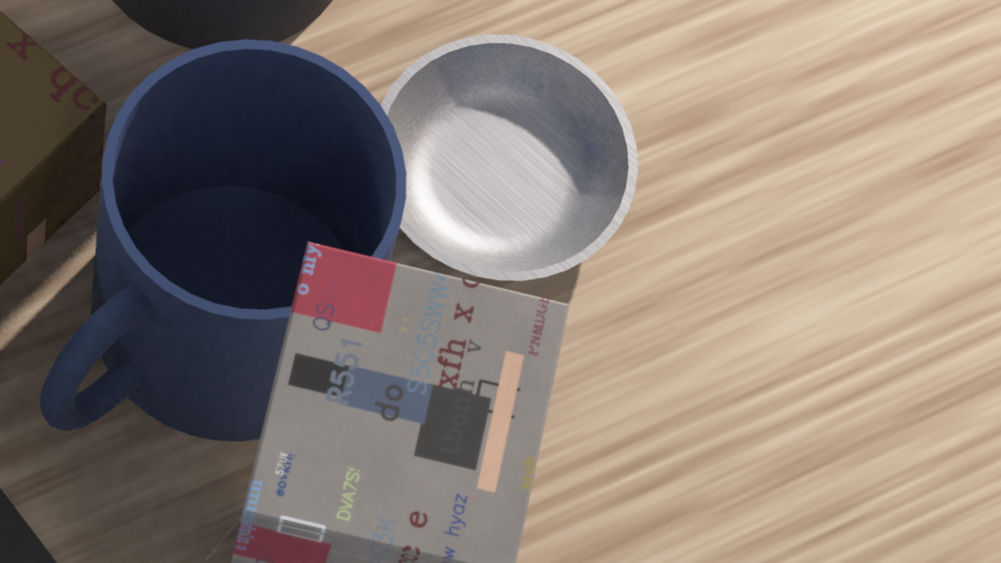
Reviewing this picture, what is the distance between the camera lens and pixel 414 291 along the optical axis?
89.3cm

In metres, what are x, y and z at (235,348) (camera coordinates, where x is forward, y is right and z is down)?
(1.028, -0.077, 0.019)

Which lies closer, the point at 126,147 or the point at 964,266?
the point at 126,147

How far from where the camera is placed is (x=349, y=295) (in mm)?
890

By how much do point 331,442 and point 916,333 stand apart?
32.6cm

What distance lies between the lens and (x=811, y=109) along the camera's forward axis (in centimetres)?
117.4

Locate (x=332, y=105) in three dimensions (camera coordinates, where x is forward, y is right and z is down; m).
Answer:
(1.056, -0.050, -0.052)

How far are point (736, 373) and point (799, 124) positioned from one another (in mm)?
92

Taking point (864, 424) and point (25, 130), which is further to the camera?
point (864, 424)

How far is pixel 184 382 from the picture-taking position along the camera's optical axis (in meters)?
1.063

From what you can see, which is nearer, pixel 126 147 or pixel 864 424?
pixel 126 147

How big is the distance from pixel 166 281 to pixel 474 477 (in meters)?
0.164

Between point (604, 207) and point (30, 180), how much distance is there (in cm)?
19.1

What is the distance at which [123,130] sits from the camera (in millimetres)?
1028

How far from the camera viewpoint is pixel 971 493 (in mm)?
1131

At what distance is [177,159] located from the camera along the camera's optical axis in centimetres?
109.9

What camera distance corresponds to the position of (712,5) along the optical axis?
46.58 inches
